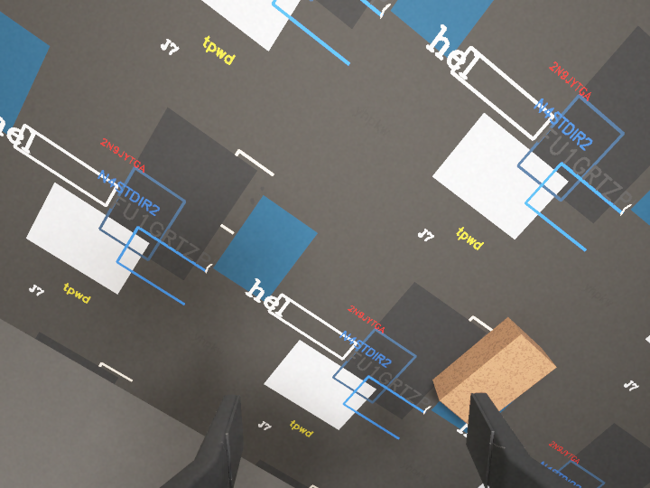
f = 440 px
claw alignment to the spot at pixel [381, 46]: 0.8 in to the right; 5.5 in up.
claw alignment to the spot at pixel [450, 201]: 2.5 in to the right; 2.1 in up.
the box at [493, 370] left-right relation to gripper: Right.
forward TCP travel left to the box at [493, 370]: 4.3 in.
the spot at pixel [622, 323] sideways distance from gripper: 7.2 in to the right.
